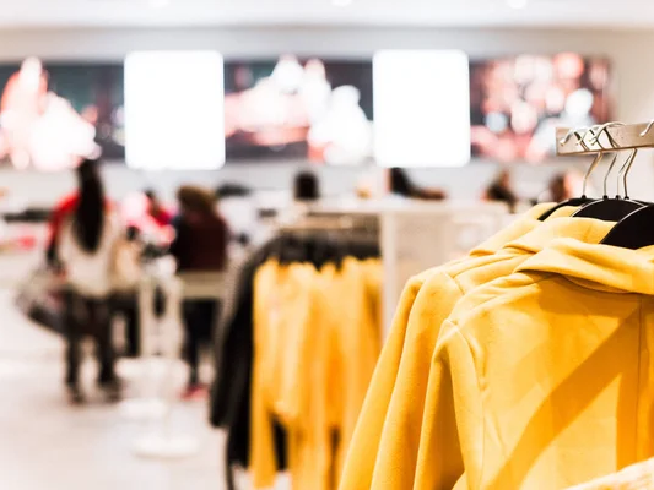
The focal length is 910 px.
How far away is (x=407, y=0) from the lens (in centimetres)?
793

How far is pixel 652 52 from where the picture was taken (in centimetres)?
950

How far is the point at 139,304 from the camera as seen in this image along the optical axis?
6.33m

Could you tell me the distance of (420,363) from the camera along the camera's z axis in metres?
1.12

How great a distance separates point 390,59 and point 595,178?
2.35 metres

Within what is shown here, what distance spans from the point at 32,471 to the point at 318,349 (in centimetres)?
237

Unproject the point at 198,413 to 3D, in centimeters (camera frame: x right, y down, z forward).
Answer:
(-80, 105, 563)

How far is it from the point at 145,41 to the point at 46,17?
0.95 metres

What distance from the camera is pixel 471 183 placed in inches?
359

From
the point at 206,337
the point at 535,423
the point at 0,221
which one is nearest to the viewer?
the point at 535,423

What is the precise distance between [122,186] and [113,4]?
70.4 inches

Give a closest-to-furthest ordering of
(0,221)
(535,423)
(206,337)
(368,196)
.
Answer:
1. (535,423)
2. (368,196)
3. (206,337)
4. (0,221)

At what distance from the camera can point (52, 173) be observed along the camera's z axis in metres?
8.78

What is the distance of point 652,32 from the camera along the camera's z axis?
9.47m

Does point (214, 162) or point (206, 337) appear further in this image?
point (214, 162)

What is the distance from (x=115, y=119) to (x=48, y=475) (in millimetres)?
5006

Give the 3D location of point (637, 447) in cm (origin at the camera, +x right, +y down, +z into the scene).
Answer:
(35, 23, 103)

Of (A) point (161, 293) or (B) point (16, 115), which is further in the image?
(B) point (16, 115)

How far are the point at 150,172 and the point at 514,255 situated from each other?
26.0 ft

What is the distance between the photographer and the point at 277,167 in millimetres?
8875

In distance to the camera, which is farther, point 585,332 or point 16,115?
point 16,115

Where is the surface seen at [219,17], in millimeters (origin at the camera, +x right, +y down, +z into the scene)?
(-1018, -2146, 8563)

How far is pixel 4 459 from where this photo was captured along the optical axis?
178 inches
